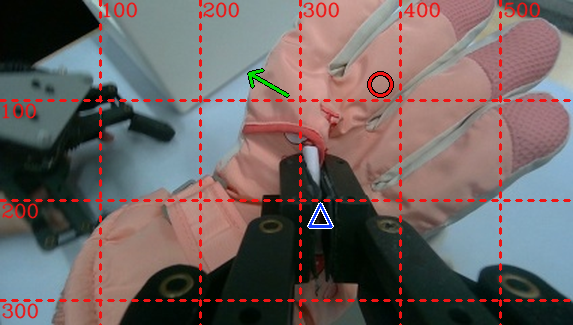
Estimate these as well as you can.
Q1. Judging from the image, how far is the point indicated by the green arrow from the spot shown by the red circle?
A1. 23.7 cm

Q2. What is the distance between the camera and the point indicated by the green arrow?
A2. 32.7 cm

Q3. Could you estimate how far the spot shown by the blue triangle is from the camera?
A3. 9.2 cm

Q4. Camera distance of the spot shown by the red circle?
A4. 11.4 cm

